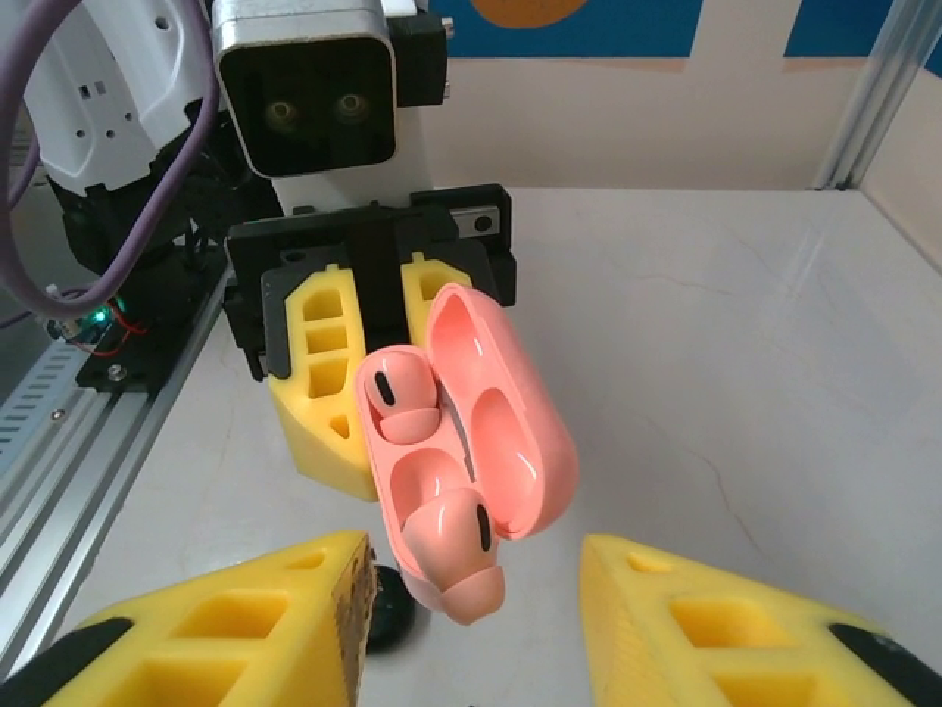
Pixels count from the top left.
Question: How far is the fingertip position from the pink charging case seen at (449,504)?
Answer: 1.1 cm

